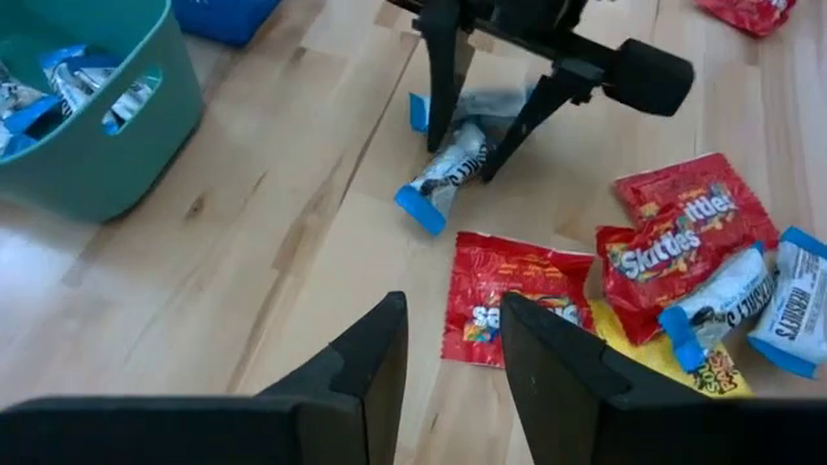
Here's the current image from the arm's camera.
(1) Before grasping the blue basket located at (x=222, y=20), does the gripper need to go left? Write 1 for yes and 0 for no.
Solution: 1
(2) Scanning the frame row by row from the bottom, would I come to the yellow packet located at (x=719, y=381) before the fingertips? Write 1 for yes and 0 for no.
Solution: 1
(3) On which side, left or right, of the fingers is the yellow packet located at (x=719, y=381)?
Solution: right
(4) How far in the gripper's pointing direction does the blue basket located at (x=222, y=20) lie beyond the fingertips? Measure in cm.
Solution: 23.2
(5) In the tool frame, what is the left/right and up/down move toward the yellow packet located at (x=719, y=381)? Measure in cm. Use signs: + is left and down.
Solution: -14.2, 8.5
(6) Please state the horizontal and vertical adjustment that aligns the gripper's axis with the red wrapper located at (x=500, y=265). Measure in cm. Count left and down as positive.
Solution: -3.6, 3.9
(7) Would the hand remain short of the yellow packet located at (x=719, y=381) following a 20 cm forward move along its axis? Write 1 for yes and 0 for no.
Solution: 0
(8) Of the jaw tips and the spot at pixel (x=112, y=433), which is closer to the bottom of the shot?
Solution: the spot at pixel (x=112, y=433)
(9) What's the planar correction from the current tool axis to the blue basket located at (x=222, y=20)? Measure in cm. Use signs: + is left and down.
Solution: 14.9, -9.9
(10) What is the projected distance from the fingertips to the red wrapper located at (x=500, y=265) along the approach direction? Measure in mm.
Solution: 116
